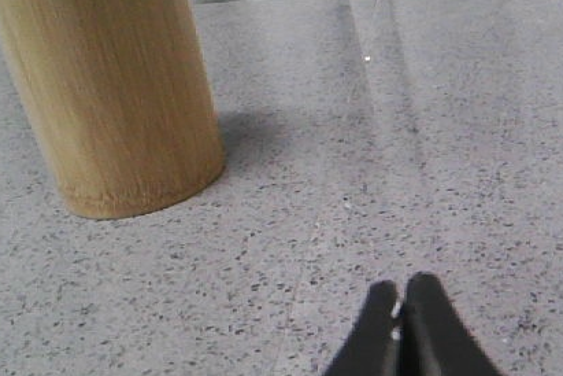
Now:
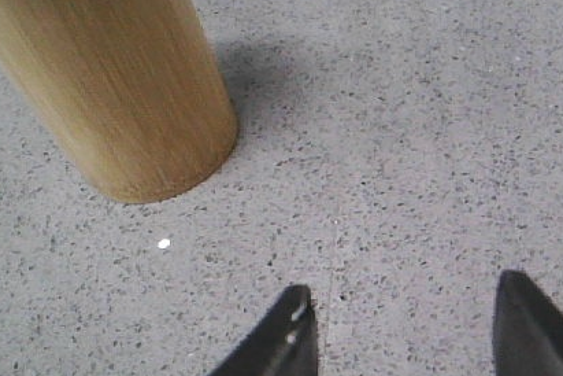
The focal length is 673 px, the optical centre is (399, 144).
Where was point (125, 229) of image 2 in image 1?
[92, 238]
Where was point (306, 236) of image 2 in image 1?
[279, 237]
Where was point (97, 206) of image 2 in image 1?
[69, 222]
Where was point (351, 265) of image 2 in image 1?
[324, 258]
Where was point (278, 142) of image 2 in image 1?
[263, 173]
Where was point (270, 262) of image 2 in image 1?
[238, 257]
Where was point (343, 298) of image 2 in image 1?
[312, 282]
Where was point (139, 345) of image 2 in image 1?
[81, 325]
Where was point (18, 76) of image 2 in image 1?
[17, 47]
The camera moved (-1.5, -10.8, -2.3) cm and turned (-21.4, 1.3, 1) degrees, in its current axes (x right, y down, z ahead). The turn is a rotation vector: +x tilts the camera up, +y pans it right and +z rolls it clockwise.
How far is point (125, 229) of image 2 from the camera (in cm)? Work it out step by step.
Match in image 1: (92, 238)
Lens distortion: small
Without the rotation = (92, 238) rotated by (21.4, -1.3, -1) degrees = (67, -12)
Shift in y = -12 - 229 = -241 px
Pixels from centre = -12 - 144 = -156 px
Depth = (focal length · move down - pixels from centre · move ahead) / shift = (673 · (-10.8) - (-156) · (-2.3)) / (-241) = (-7268.4 - 358.8) / (-241) = -7627.2 / (-241) = 31.6 cm
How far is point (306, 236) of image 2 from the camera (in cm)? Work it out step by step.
Match in image 1: (279, 237)
Lens distortion: small
Without the rotation = (279, 237) rotated by (21.4, -1.3, -1) degrees = (260, -16)
Shift in y = -16 - 236 = -252 px
Pixels from centre = -16 - 144 = -160 px
Depth = (focal length · move down - pixels from centre · move ahead) / shift = (673 · (-10.8) - (-160) · (-2.3)) / (-252) = (-7268.4 - 368) / (-252) = -7636.4 / (-252) = 30.3 cm
